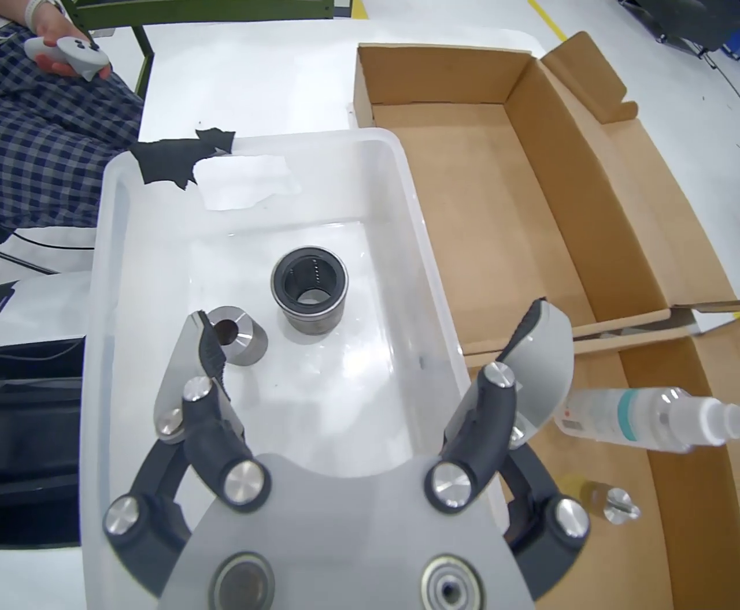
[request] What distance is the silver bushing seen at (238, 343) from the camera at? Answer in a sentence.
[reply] The silver bushing seen at (238, 343) sits about 7.3 inches away.
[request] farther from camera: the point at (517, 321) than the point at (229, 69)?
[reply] Nope.
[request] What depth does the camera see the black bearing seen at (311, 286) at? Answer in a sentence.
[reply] It's roughly 9.1 inches from the lens.
